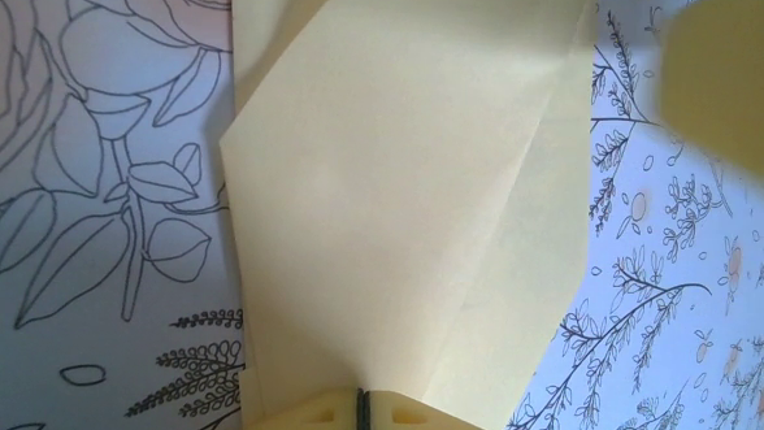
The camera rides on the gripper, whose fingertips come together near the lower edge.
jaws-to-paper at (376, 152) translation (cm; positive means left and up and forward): 0, 5, 1
